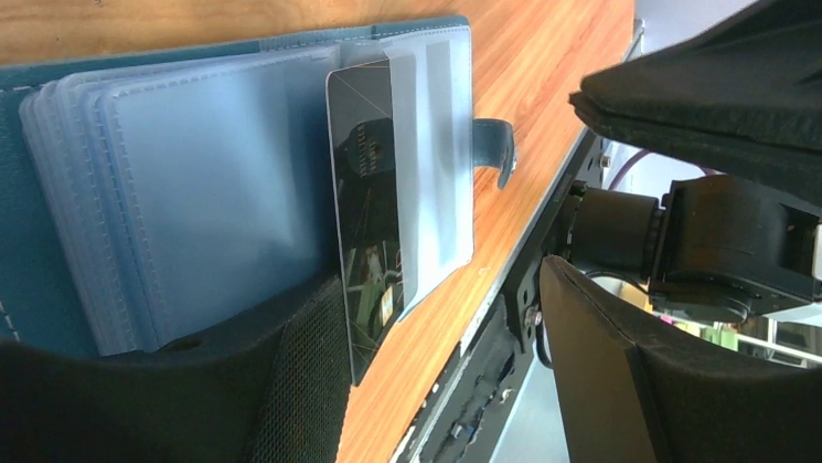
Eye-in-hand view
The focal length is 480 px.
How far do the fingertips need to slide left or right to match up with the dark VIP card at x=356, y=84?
0.9 in left
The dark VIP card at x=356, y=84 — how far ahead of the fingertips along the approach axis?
0.5 in
